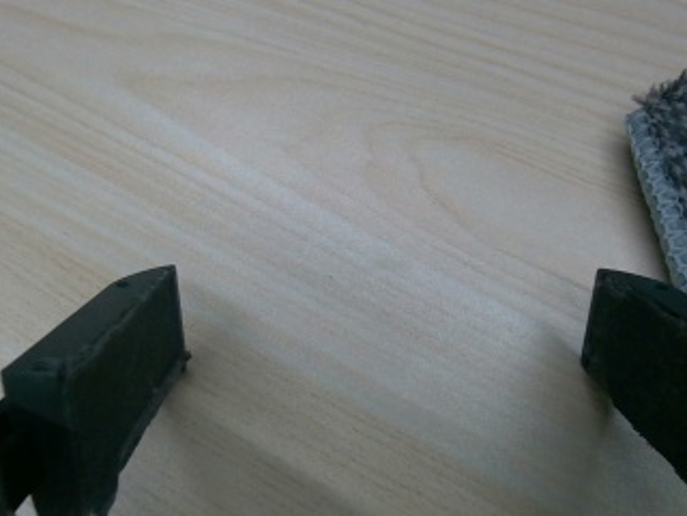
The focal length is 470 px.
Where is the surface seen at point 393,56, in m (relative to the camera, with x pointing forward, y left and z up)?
(0.147, -0.016, 0.063)

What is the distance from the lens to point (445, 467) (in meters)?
0.091

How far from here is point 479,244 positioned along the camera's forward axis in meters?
0.115

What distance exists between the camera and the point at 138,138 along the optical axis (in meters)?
0.131

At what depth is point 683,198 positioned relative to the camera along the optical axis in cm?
10.5

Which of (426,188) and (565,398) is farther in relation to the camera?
(426,188)

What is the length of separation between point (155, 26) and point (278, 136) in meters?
0.065

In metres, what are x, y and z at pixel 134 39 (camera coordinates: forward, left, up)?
(0.151, 0.068, 0.071)

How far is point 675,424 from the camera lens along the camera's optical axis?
0.067m

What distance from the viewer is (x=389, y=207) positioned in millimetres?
120

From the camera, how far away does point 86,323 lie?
0.065 meters

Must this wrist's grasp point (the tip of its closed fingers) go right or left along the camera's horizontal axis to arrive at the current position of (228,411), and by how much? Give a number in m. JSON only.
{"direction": "left", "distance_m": 0.032}

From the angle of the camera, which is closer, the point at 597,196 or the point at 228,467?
the point at 228,467

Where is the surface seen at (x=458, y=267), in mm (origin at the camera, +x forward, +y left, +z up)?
(112, -27, -2)

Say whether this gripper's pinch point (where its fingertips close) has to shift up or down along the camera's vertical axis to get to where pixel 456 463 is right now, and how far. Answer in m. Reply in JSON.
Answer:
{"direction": "down", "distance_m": 0.034}

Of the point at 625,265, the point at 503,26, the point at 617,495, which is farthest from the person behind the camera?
the point at 503,26

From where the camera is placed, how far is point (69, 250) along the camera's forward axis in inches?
4.49

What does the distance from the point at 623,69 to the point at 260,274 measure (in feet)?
0.420

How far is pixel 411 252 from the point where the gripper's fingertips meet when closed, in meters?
0.011

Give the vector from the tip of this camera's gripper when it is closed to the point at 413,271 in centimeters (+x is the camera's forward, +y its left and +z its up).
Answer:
(-0.1, -0.8, 0.3)

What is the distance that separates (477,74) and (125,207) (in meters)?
0.109

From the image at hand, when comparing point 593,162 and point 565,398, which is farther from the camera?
point 593,162

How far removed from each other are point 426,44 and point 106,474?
14.4cm

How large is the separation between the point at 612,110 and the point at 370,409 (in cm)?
11.2

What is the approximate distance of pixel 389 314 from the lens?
106mm

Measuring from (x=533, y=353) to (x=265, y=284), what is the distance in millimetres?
62

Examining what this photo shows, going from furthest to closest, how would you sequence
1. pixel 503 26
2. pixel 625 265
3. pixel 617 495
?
1. pixel 503 26
2. pixel 625 265
3. pixel 617 495
